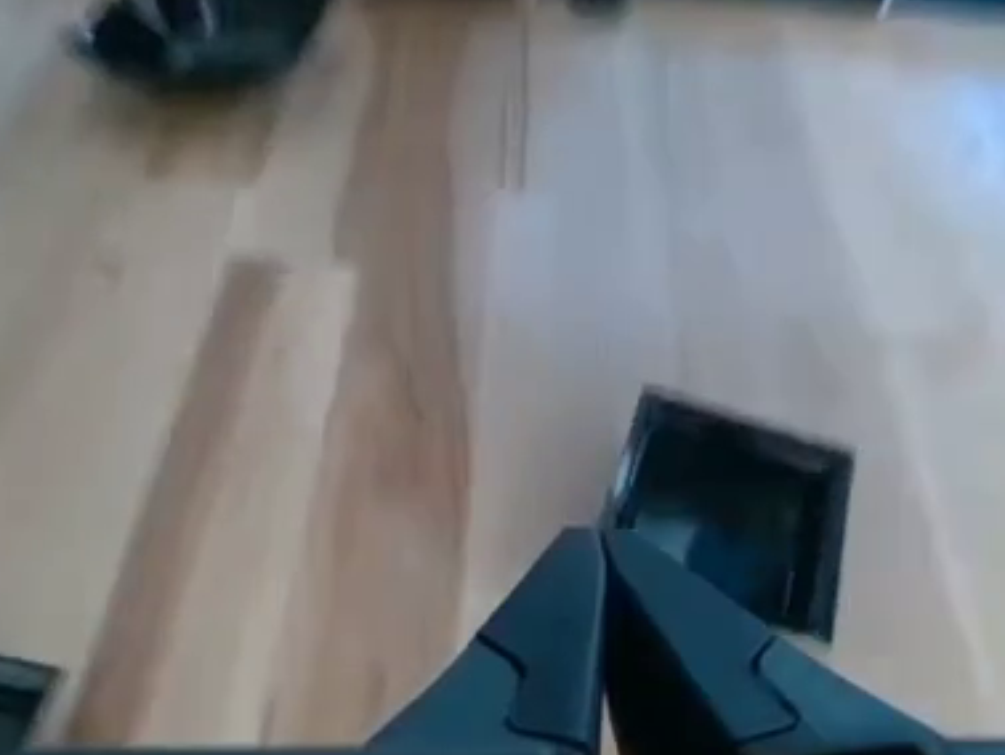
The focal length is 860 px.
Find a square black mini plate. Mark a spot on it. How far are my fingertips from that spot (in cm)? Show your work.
Where the fingertips would meet: at (609, 561), depth ≈ 10.9 cm
Square black mini plate: at (732, 490), depth ≈ 24.6 cm
Forward = object depth − fingertip depth = 24.6 − 10.9 = 13.7 cm
Right of the fingertips ≈ 4.8 cm
Down from the fingertips ≈ 0.3 cm
Distance = √(forward² + right² + down²) = √(13.7² + 4.8² + 0.3²) = 14.5 cm
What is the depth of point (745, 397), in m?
0.270
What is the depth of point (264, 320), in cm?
27.1
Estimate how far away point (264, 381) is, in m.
0.256
